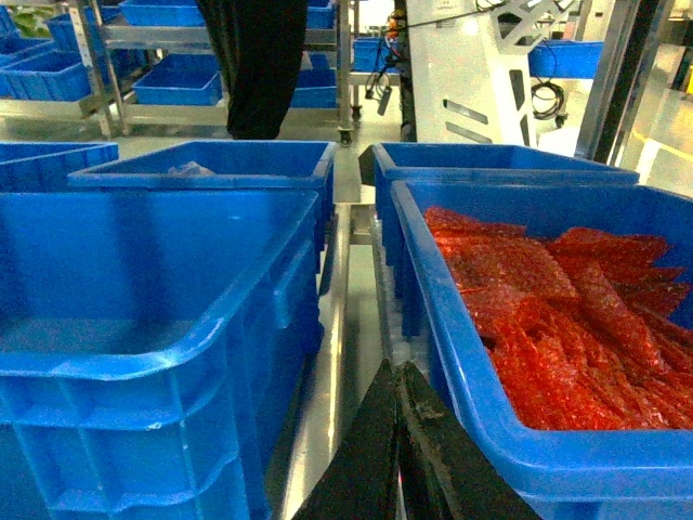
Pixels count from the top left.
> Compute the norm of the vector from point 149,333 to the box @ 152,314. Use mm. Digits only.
29
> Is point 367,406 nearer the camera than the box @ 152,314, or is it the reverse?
point 367,406
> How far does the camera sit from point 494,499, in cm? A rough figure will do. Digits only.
6
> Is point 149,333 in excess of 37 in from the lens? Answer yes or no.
No
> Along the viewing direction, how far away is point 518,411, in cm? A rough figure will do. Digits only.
26
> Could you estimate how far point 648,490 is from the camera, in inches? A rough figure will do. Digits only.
5
